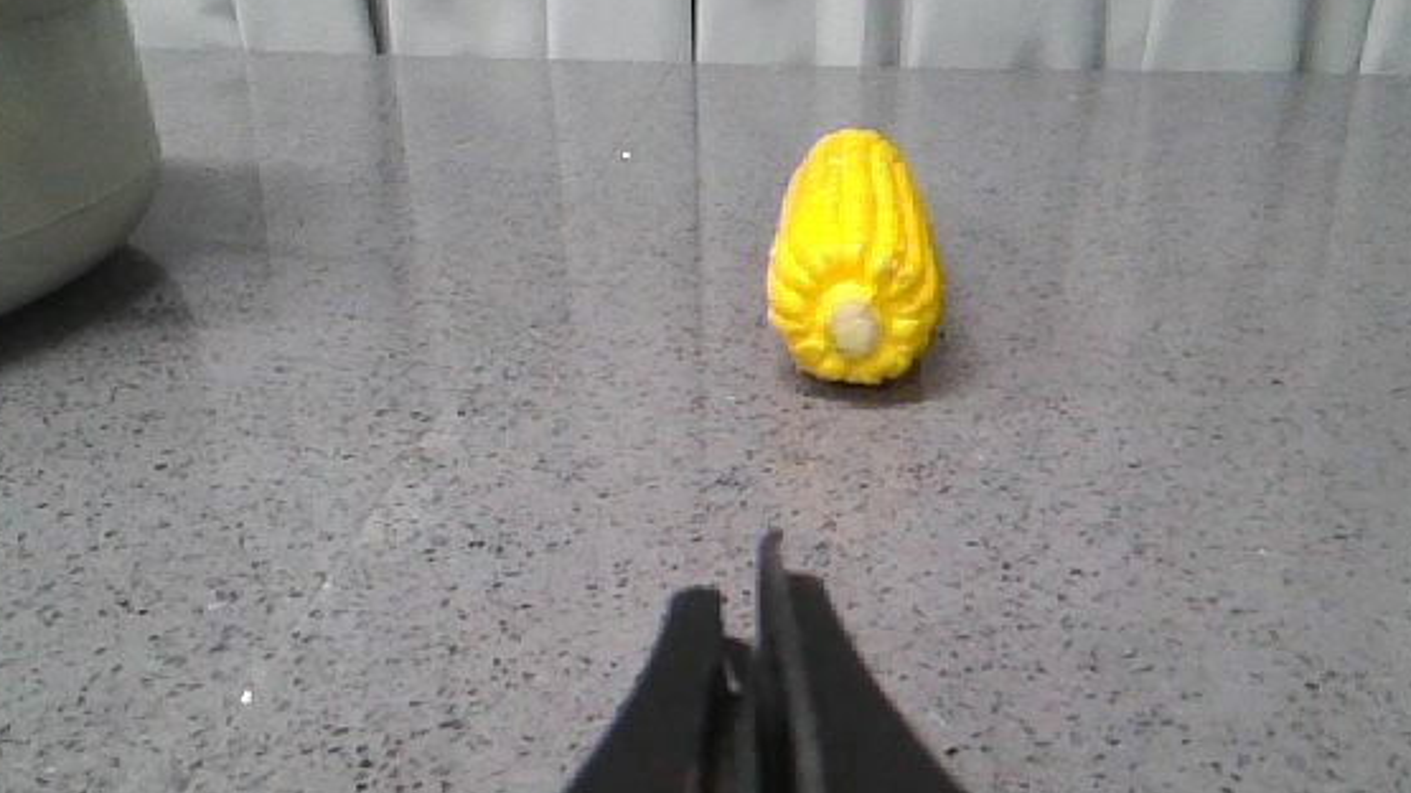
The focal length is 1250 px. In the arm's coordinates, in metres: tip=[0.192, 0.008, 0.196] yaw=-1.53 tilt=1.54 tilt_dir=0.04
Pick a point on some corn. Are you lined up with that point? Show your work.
Corn: at (855, 278)
Going straight down, the gripper lands: below the image
Offset right in the image ≈ 0.029 m
Offset up in the image ≈ 0.224 m
Image right, in the arm's axes = (cos(yaw), sin(yaw)) = (cos(-1.53), sin(-1.53)) = (0.041, -0.999)
Image up, in the arm's axes = (-sin(yaw), cos(yaw)) = (0.999, 0.041)
Move = offset right × image right + offset up × image up = 0.029 × (0.041, -0.999) + 0.224 × (0.999, 0.041) = (0.225, -0.020) m
New position = tip + move = (0.192, 0.008) + (0.225, -0.020) = (0.417, -0.012) m
Distance to move = √(0.225² + (-0.020)²) = 0.226 m
Lined up (within 0.02 m)? 0.226 ≥ 0.02, so no
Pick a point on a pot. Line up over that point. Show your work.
Pot: at (36, 118)
Going straight down, the gripper lands: below the image
Offset right in the image ≈ -0.207 m
Offset up in the image ≈ 0.269 m
Image right, in the arm's axes = (cos(yaw), sin(yaw)) = (cos(-1.53), sin(-1.53)) = (0.041, -0.999)
Image up, in the arm's axes = (-sin(yaw), cos(yaw)) = (0.999, 0.041)
Move = offset right × image right + offset up × image up = -0.207 × (0.041, -0.999) + 0.269 × (0.999, 0.041) = (0.260, 0.218) m
New position = tip + move = (0.192, 0.008) + (0.260, 0.218) = (0.452, 0.226) m
Distance to move = √(0.260² + 0.218²) = 0.339 m
Lined up already (within 0.02 m)? 0.339 ≥ 0.02, so no
